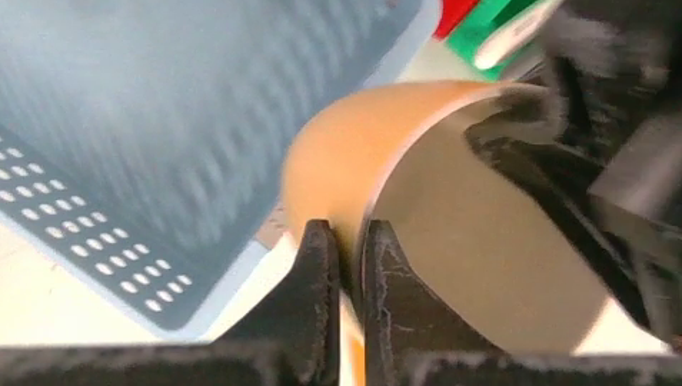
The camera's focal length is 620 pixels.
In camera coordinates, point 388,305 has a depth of 0.093 m.
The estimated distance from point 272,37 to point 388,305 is 0.292 m.
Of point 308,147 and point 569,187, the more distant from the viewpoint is point 308,147.
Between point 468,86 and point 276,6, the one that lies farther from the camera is point 276,6.
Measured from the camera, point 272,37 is 0.359 m away.
